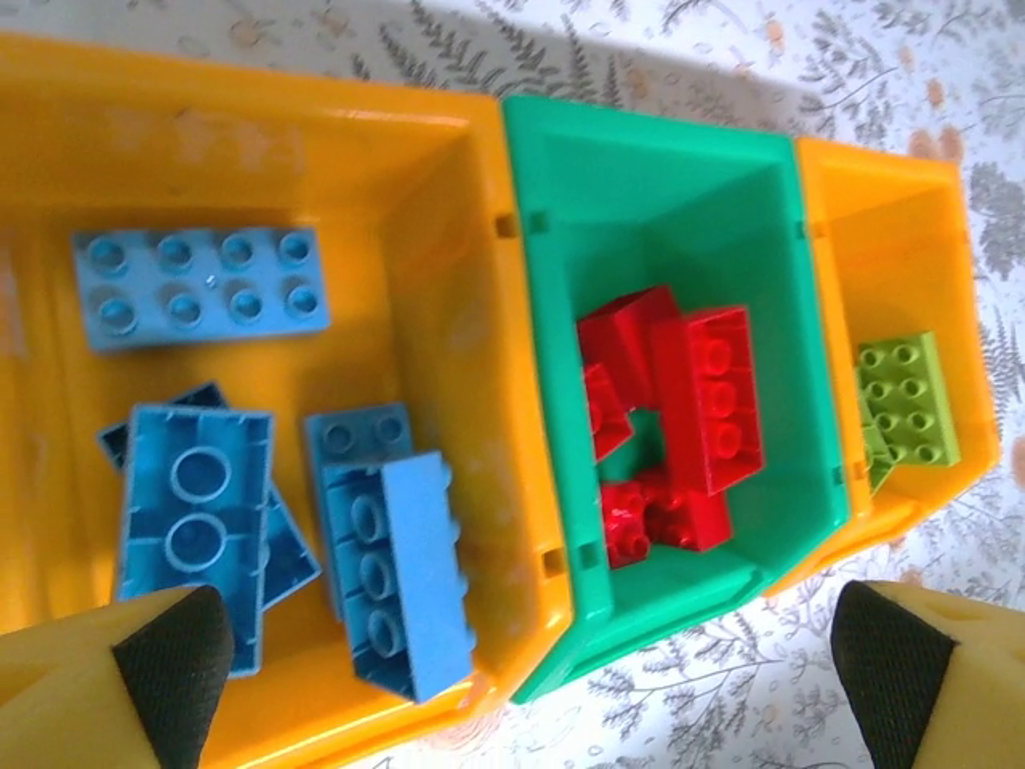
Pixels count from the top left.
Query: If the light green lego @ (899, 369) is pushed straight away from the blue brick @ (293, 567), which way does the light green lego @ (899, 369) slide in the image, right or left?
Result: right
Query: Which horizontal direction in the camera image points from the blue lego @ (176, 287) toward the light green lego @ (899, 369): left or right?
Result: right
